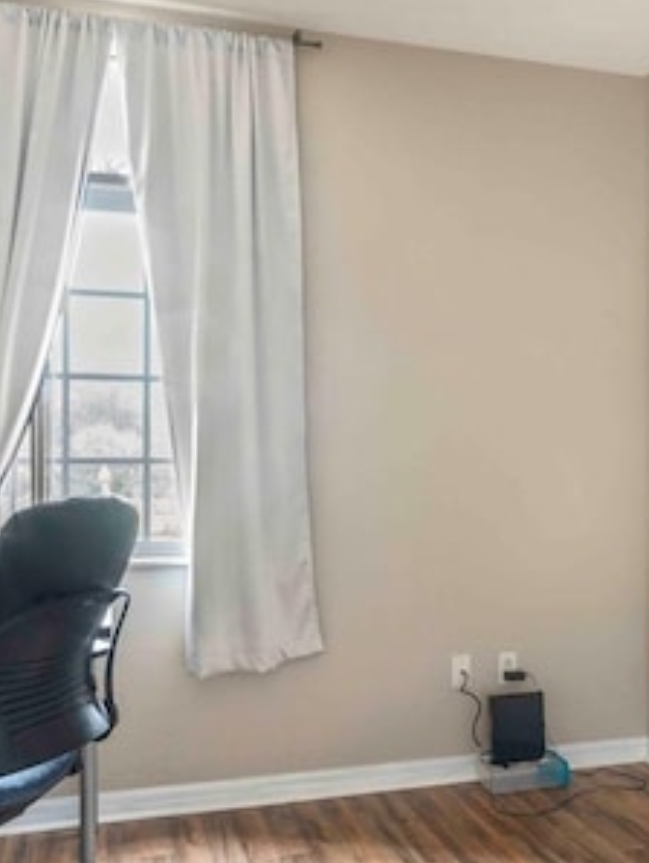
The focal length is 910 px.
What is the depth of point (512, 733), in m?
3.389
